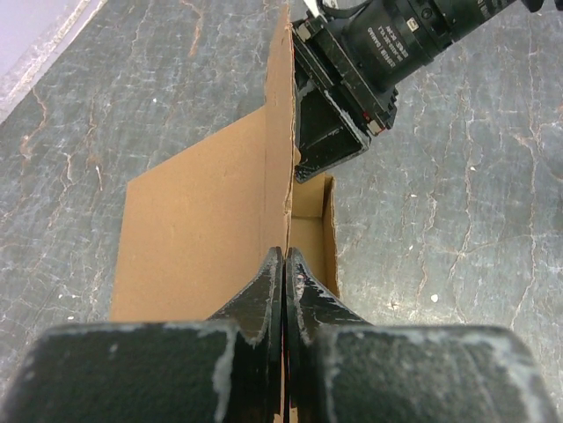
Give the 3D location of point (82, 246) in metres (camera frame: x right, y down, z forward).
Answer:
(-0.221, 0.038, 0.367)

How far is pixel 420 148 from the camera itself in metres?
0.40

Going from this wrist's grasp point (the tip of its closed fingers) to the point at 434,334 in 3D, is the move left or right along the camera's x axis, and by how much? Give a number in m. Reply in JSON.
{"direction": "right", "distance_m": 0.017}

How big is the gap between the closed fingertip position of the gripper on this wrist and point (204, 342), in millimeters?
116

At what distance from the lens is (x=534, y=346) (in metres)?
0.32

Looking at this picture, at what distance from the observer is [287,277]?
0.11 meters

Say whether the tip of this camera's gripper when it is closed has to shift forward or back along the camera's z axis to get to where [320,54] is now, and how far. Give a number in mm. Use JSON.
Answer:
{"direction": "forward", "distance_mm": 83}

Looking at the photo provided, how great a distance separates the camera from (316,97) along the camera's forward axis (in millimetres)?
251

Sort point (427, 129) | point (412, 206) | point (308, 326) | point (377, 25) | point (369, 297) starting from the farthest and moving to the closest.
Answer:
point (427, 129) → point (412, 206) → point (369, 297) → point (377, 25) → point (308, 326)

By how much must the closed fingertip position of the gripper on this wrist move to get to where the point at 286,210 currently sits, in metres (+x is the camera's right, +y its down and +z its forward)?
(0.002, -0.020, 0.002)

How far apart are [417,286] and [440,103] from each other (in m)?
0.23

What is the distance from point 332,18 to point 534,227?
30.7 centimetres

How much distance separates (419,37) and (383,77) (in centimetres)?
3.2

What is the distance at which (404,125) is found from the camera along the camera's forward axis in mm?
412

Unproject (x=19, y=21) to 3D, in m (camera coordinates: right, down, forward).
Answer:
(-0.326, -0.230, 0.415)

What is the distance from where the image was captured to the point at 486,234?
1.191 feet

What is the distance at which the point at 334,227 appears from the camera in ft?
1.21

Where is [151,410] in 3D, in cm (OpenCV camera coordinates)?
(-1.2, 1.7, 3.0)

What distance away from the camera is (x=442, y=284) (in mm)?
346

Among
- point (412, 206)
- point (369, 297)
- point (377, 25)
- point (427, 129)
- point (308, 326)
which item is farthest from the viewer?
point (427, 129)

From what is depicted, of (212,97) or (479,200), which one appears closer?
(479,200)

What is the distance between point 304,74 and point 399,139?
20.3 centimetres

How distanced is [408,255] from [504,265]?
9.9 cm

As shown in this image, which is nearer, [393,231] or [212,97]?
[393,231]

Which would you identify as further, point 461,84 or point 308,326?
point 461,84

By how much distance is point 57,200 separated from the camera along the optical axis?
387mm

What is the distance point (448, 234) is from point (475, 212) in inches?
1.66
